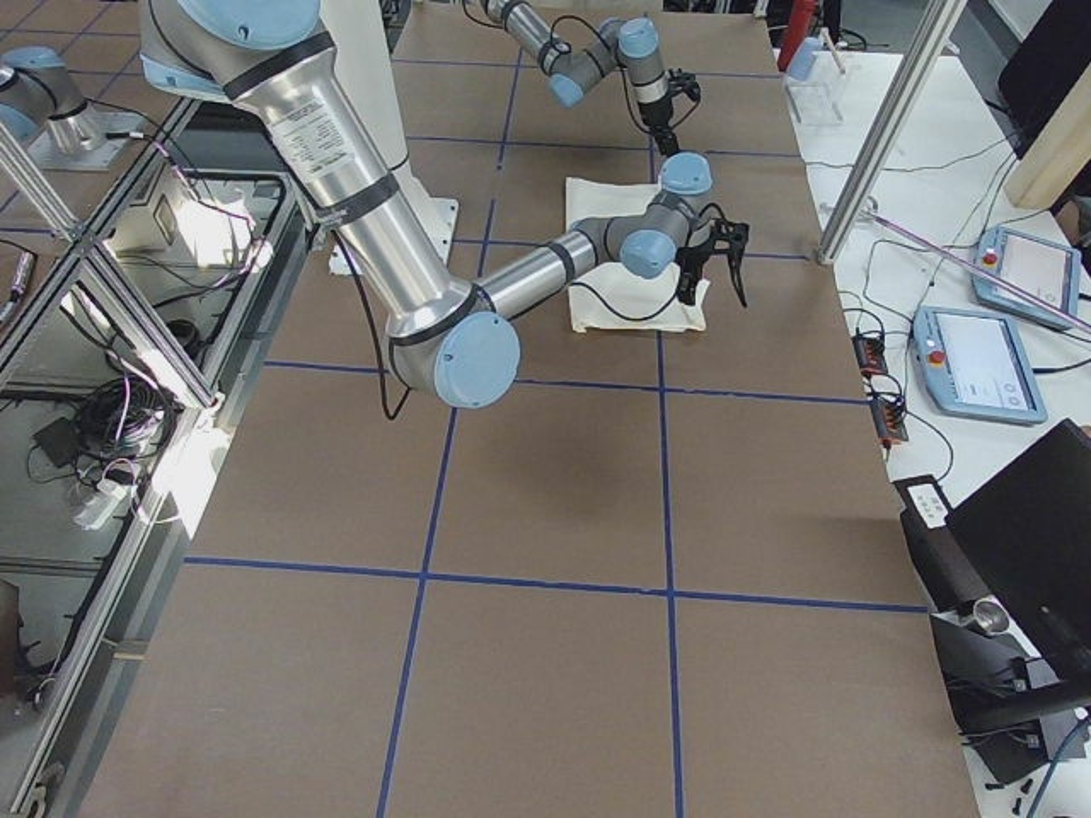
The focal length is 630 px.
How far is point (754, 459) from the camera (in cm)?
114.7
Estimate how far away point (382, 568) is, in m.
1.025
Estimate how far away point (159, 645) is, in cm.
95.7
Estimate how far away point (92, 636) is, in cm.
165.9
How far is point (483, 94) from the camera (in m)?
1.850
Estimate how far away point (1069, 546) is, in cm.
81.2
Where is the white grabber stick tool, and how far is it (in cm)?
(870, 208), 166.6 cm
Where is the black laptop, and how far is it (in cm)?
(1023, 541), 87.8 cm
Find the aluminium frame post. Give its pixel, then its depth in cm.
(935, 28), 101.3 cm
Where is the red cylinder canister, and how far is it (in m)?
(798, 24), 2.006 m
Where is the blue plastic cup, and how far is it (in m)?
(800, 67), 1.969 m
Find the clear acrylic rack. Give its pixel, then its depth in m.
(819, 99), 1.975 m
